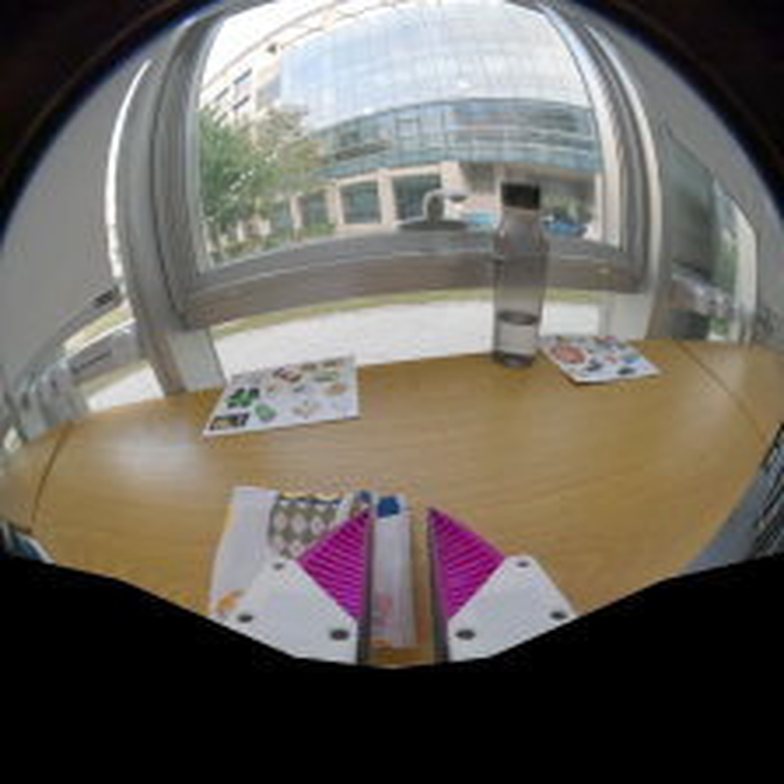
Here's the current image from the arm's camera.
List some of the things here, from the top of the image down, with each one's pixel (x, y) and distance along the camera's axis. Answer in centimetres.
- clear water bottle: [519, 239]; 31.9 cm
- white sticker sheet: [582, 358]; 41.1 cm
- white sticker sheet: [274, 397]; 39.7 cm
- white patterned cloth: [260, 523]; 19.6 cm

